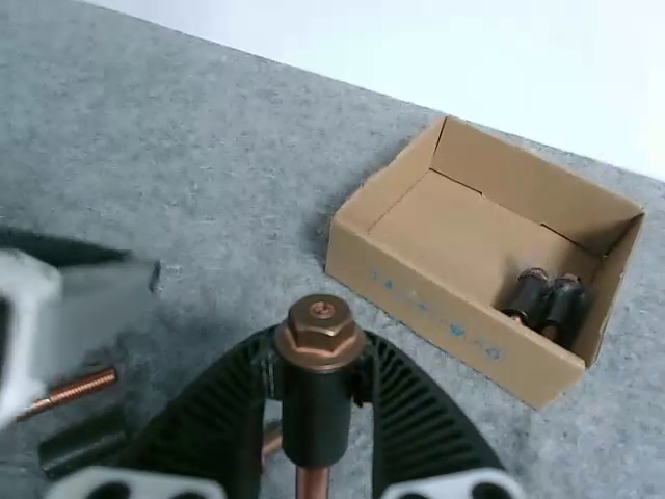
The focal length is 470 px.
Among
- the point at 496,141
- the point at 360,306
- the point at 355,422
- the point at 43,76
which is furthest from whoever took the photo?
the point at 43,76

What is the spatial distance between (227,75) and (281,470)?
14.64 inches

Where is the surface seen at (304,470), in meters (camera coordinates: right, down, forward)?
(-0.011, 0.060, 0.127)

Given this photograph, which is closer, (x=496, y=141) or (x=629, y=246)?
(x=629, y=246)

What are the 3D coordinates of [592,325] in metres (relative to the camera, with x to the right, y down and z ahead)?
(0.140, 0.043, 0.266)

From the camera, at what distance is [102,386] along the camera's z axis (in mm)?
238

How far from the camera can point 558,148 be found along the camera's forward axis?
1.477 feet

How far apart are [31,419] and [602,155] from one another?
47.7 cm

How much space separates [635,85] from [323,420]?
0.410 metres

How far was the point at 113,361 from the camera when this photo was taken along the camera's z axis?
0.250 m

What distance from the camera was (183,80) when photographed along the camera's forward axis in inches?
17.47

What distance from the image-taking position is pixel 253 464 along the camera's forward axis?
8.6cm

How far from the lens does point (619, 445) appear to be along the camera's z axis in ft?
0.841

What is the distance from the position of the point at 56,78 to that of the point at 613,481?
51.4cm

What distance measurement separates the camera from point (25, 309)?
11.2 cm

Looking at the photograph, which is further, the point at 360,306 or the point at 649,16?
the point at 649,16

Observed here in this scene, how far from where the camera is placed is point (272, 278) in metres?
0.300

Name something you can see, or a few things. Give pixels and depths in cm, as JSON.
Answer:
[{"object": "black sleeve", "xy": [314, 412], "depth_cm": 11.6}, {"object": "copper bolt", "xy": [321, 330], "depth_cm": 11.1}]
